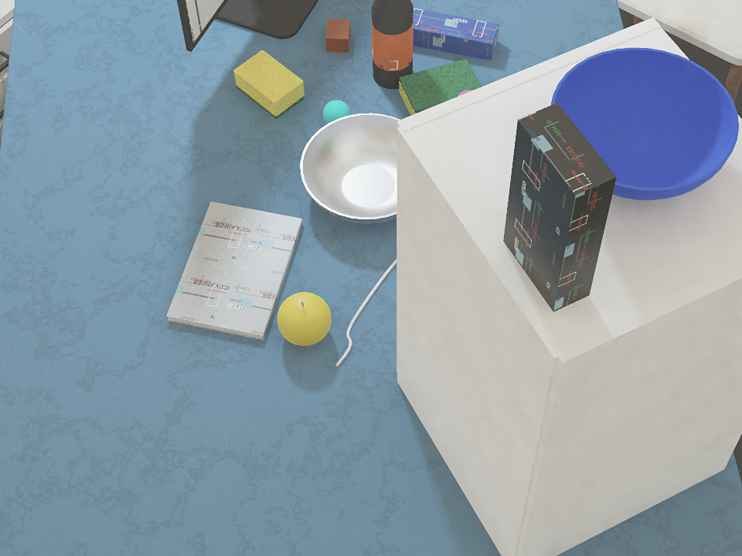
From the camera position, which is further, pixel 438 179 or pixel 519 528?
pixel 519 528

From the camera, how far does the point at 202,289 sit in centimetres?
174.0

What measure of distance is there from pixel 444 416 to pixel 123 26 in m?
0.89

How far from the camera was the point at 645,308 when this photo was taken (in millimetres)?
1131

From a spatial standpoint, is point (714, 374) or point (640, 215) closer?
point (640, 215)

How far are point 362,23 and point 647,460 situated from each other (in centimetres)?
90.4

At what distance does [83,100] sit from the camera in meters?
1.95

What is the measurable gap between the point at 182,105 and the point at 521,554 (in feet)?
2.84

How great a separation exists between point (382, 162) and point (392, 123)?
5.8cm

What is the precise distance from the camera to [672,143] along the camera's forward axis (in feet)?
4.03

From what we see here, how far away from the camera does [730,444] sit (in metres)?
1.52

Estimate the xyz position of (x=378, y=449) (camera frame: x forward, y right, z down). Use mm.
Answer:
(1618, 9, 215)

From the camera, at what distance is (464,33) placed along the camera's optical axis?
1955mm

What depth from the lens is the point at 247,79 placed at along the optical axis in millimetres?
1909

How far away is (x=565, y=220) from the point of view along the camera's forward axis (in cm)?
102.6

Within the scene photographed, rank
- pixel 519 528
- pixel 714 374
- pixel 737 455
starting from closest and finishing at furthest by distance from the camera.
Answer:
1. pixel 714 374
2. pixel 519 528
3. pixel 737 455

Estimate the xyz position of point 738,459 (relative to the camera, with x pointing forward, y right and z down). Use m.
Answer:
(2.553, 0.724, 0.359)
